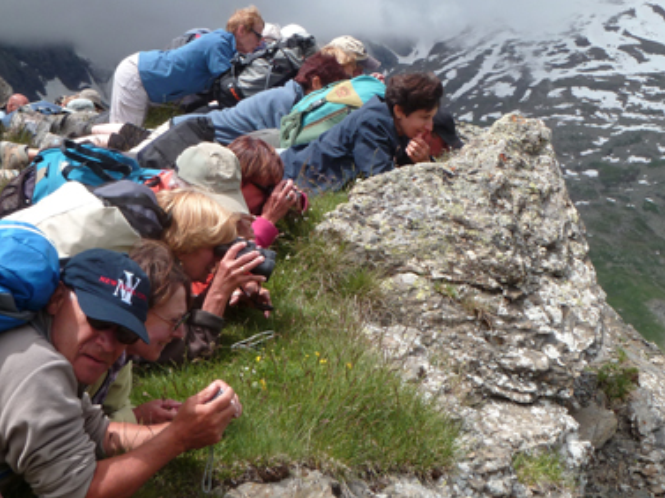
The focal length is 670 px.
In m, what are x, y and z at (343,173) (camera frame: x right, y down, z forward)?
(0.14, -1.01, 8.96)

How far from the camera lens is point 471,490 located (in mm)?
5453

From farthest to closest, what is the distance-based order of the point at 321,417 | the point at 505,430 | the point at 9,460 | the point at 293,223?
the point at 293,223
the point at 505,430
the point at 321,417
the point at 9,460

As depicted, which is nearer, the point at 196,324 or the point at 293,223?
the point at 196,324

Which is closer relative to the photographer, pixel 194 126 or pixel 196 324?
pixel 196 324

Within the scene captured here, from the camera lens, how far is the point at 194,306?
579 centimetres

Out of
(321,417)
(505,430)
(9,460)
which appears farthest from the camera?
(505,430)

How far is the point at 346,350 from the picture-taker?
5.67 meters

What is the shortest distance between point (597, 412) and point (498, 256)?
96.9 inches

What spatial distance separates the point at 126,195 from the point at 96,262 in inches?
54.0

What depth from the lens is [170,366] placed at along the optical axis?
5454 mm

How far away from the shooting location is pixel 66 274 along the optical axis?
361 centimetres

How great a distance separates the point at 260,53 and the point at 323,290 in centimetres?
608

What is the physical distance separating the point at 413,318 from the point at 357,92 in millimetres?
3647

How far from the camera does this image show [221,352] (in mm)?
5773

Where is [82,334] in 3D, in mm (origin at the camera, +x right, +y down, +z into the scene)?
(-1307, 441, 3591)

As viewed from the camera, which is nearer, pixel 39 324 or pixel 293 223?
pixel 39 324

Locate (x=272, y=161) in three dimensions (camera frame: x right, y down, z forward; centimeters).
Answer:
(-63, -93, 709)

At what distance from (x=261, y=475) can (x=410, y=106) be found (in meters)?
5.41

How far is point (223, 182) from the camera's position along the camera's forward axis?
21.2 ft

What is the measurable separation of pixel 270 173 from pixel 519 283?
123 inches

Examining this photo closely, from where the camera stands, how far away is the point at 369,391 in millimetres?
5254

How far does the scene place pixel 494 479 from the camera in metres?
5.72
